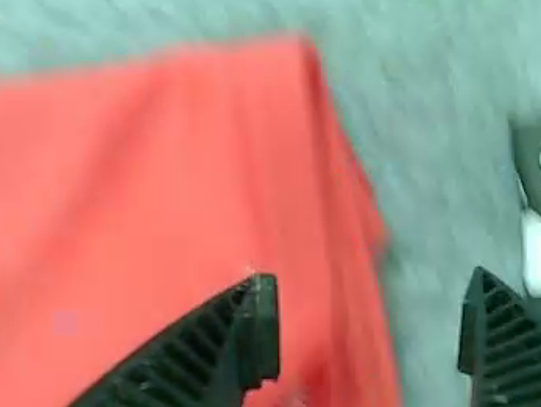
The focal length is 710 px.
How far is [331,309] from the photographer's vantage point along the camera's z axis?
208 millimetres

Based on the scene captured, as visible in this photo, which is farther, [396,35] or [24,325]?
[396,35]

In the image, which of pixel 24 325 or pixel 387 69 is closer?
pixel 24 325

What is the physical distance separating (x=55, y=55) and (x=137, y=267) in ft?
0.203

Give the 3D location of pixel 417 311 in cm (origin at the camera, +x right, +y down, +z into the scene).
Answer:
(4.5, 3.3, 21.8)

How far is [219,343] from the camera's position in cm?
11.5

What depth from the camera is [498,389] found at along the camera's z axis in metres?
0.096

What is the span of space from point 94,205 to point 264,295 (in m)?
0.089

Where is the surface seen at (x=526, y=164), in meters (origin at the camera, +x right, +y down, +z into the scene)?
(0.078, -0.012, 0.214)

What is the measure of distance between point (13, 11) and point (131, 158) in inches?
1.96

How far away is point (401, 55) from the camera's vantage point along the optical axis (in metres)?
0.220

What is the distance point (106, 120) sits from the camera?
0.199m

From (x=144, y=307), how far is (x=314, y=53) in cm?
8.9

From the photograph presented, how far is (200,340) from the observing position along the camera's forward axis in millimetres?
112

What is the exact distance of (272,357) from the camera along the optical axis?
0.122 metres

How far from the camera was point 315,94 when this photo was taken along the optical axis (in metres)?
0.212

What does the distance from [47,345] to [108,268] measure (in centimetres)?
2.5

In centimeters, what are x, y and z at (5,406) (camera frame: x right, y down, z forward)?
(-6.8, 5.2, 19.2)

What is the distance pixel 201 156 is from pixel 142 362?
106mm

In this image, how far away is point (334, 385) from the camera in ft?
0.681
